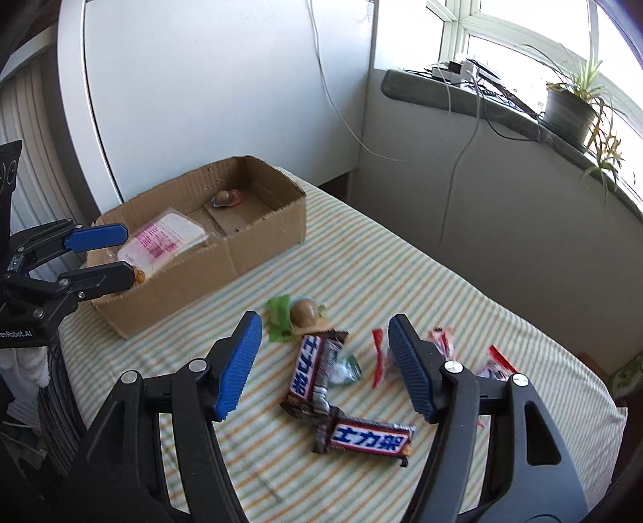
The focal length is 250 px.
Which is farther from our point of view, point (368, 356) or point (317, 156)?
point (317, 156)

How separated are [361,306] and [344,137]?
507 millimetres

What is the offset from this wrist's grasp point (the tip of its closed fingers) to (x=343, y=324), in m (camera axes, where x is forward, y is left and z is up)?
(0.097, -0.018, -0.029)

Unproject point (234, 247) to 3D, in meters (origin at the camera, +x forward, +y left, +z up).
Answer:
(0.223, 0.083, 0.006)

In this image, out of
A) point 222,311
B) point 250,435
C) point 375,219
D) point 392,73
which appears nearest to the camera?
point 250,435

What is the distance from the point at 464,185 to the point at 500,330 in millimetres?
397

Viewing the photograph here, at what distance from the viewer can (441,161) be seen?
51.1 centimetres

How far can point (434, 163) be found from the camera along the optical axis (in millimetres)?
529

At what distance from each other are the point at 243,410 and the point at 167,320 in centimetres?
12.1

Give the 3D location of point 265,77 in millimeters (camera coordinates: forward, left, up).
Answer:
(350, 103, 313)

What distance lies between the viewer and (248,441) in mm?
144

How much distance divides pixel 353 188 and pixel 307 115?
333mm

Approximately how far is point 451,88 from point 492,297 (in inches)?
21.11

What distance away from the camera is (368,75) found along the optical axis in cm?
51.9

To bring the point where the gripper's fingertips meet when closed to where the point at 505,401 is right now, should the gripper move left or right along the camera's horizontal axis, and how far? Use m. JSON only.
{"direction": "right", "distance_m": 0.060}

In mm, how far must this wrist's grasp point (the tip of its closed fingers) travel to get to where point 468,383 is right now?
82

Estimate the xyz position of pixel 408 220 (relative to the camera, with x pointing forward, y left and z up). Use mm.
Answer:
(669, -241, 96)

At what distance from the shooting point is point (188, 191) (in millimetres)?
312

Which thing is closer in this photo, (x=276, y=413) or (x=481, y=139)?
(x=276, y=413)

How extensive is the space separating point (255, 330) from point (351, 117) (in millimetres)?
619

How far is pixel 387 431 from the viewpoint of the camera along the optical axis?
0.142 metres

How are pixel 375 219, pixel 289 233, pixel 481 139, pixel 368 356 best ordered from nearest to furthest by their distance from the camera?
pixel 368 356, pixel 289 233, pixel 481 139, pixel 375 219

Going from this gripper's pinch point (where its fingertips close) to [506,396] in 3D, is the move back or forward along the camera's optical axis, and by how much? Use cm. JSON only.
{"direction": "back", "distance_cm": 7.3}

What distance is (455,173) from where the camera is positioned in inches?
19.68

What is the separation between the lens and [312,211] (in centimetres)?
34.2

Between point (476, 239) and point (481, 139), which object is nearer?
point (481, 139)

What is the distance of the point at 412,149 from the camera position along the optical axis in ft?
1.812
